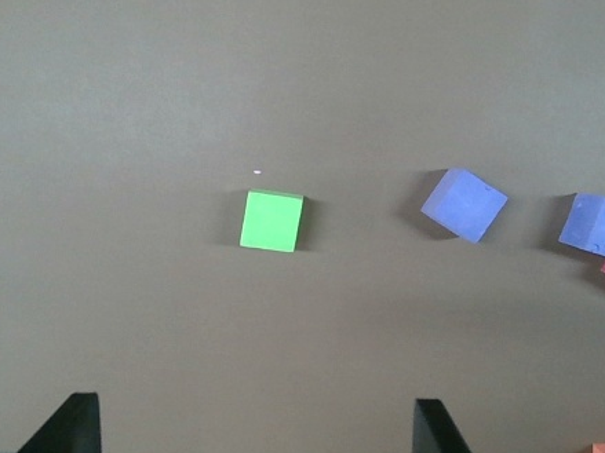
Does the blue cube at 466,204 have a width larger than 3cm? yes
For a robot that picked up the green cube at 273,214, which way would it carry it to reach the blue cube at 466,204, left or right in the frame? right
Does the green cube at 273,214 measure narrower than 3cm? no
